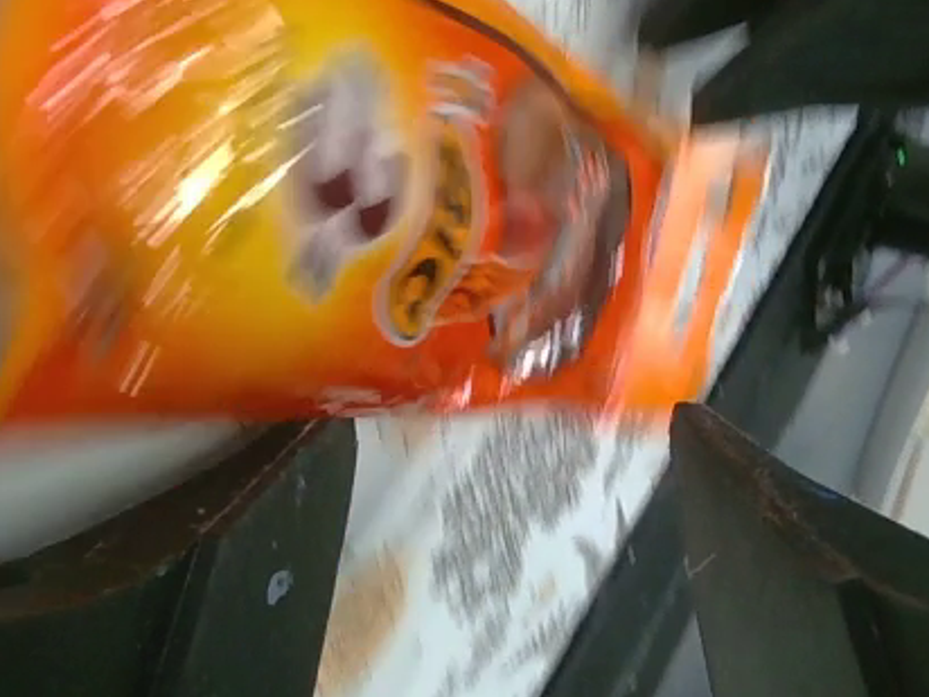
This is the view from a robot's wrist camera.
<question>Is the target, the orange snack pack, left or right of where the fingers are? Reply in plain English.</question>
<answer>I'm going with left.</answer>
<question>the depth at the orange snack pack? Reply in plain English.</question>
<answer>Around 11.5 centimeters.</answer>
